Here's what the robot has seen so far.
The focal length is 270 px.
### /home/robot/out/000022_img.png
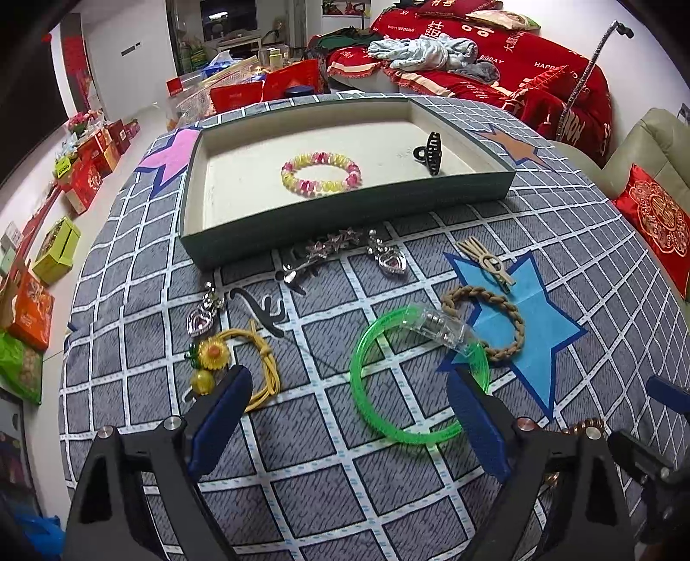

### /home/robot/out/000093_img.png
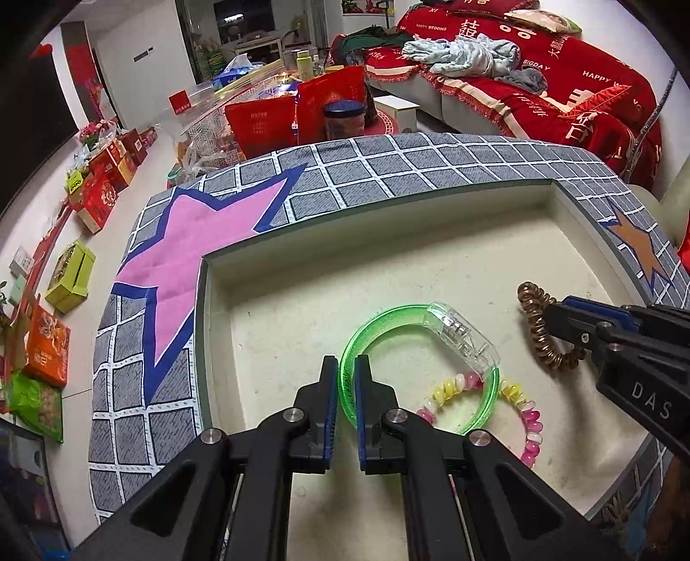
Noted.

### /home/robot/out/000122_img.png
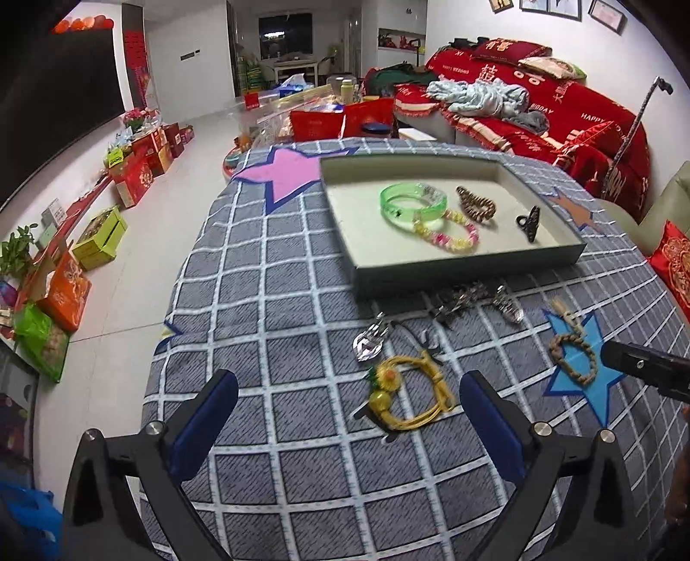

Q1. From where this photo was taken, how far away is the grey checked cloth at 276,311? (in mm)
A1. 199

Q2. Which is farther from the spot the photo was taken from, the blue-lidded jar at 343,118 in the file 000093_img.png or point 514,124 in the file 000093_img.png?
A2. point 514,124 in the file 000093_img.png

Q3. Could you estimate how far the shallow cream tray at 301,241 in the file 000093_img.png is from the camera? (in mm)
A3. 152

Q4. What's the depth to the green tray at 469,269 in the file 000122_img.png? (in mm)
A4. 203

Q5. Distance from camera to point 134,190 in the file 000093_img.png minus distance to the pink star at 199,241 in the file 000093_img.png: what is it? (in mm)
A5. 1230

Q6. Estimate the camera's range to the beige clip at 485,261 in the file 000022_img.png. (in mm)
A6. 178

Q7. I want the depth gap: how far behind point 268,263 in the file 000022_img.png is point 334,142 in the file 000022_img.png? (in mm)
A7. 92

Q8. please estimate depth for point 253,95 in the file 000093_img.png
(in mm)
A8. 594

